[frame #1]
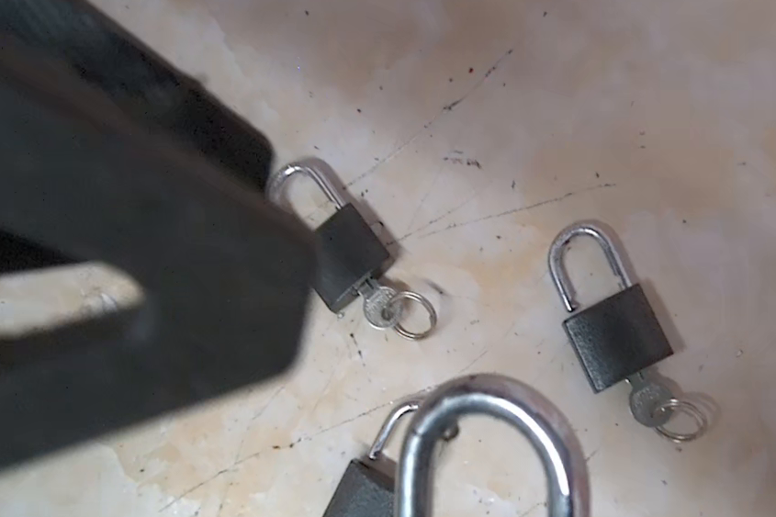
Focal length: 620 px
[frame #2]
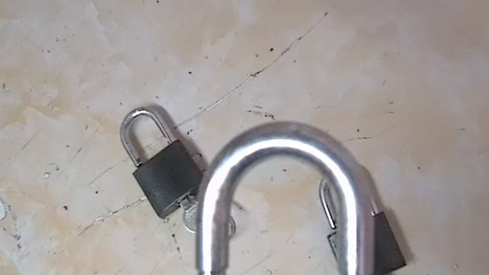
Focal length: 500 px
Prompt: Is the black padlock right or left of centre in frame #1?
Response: right

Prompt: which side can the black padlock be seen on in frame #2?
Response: left

